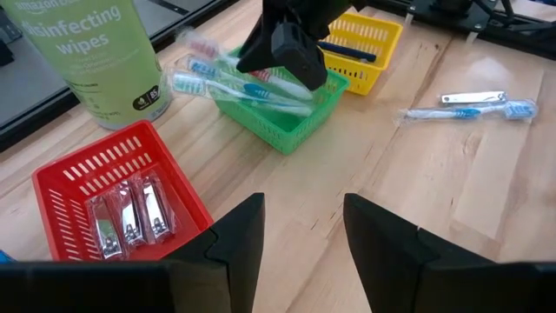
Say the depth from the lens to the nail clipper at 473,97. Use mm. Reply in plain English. The distance from the camera to the nail clipper at 473,97 is 378 millimetres.
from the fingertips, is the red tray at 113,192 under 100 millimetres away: No.
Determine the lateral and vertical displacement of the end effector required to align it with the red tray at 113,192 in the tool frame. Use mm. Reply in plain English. The alignment correction needed for the red tray at 113,192 in gripper coordinates is 191 millimetres to the left and 82 millimetres down.
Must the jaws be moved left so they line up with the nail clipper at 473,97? No.
